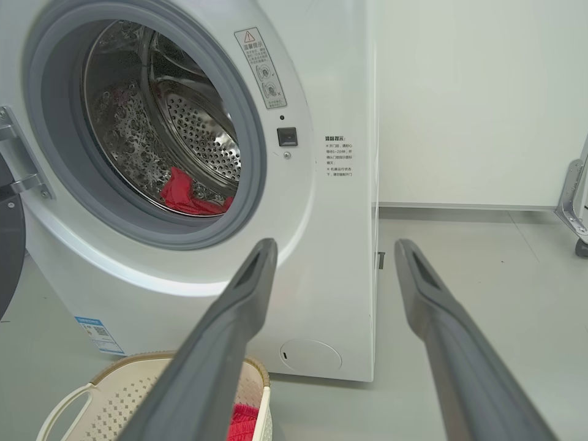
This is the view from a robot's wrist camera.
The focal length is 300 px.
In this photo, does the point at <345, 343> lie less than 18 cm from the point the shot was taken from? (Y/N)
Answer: N
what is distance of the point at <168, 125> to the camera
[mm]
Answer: 698 mm
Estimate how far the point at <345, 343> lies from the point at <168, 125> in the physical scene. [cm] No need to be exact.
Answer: 59 cm
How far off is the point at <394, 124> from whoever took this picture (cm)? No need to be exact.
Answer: 80 cm
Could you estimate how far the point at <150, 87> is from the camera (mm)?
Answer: 658 mm
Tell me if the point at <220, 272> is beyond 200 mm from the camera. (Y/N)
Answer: Y
